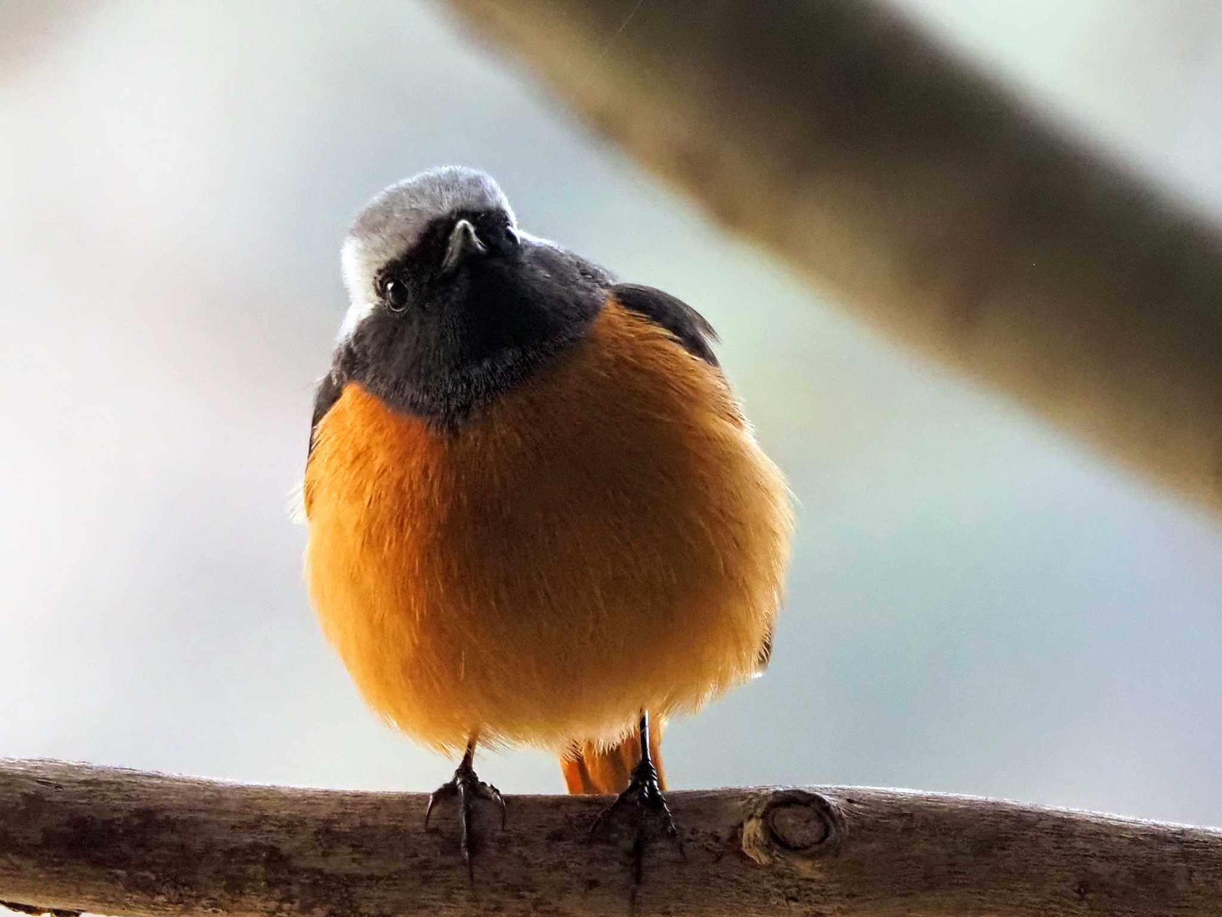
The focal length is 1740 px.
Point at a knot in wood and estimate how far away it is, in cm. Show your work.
Location: (790, 827)
Edges: (743, 833), (838, 819)
Size in the image = √((838 - 743)² + (833 - 819)²) = 96 px
Physical size ≈ 1.4 cm
Depth = focal length · physical size / size in the image = 1740 · 1.4 / 96 = 25.4 cm
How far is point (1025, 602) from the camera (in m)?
0.335
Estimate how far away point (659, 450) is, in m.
0.273
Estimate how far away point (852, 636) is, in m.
0.342
